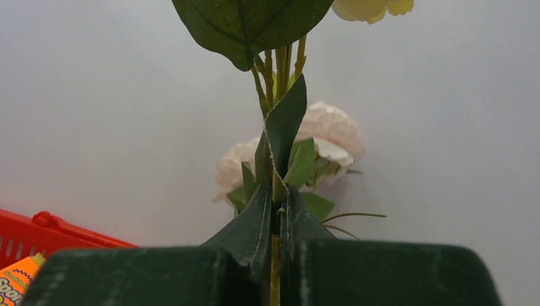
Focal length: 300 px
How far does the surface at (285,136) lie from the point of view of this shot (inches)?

5.0

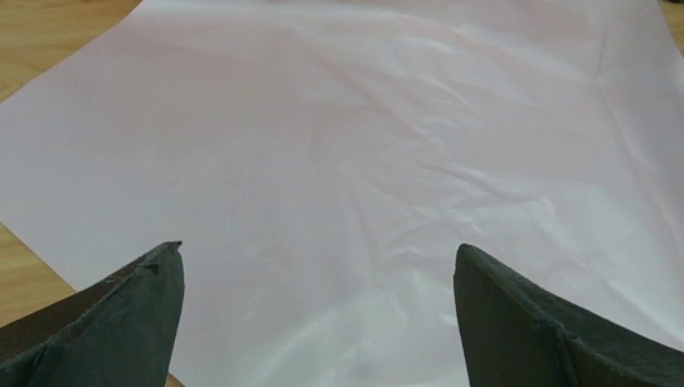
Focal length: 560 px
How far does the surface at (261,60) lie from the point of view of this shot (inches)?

18.0

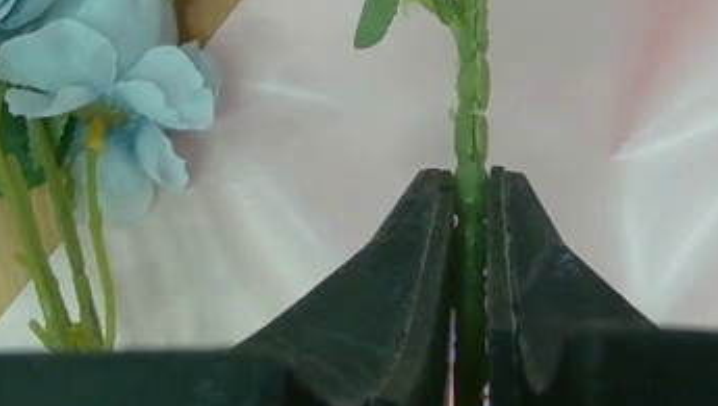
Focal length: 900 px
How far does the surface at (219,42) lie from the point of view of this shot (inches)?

10.9

